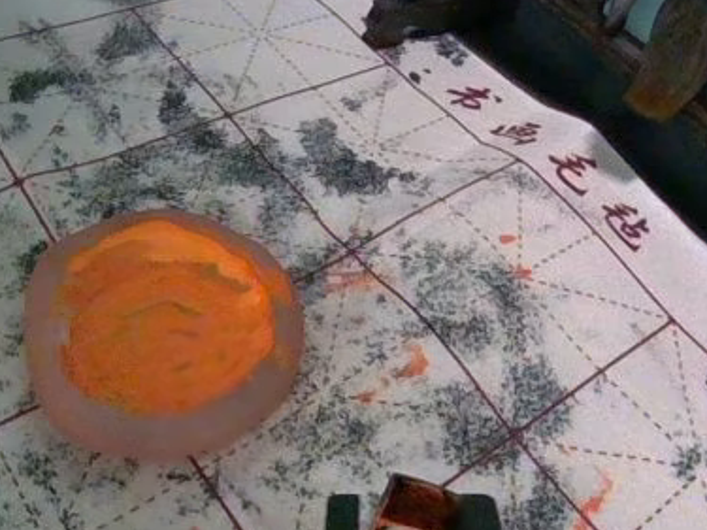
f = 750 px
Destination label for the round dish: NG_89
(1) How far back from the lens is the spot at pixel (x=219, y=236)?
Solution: approx. 11.2 inches
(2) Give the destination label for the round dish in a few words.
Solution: NG_89
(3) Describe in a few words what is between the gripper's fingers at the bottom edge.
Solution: a shiny reddish-brown object
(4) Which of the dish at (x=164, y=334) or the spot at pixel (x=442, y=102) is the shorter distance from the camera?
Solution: the dish at (x=164, y=334)
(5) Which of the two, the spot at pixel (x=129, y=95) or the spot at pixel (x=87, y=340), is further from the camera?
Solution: the spot at pixel (x=129, y=95)
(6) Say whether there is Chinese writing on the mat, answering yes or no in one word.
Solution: Yes
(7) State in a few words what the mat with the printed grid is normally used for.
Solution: practising calligraphy and painting
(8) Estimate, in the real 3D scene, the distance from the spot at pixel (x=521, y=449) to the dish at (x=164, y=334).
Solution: approx. 5.1 inches
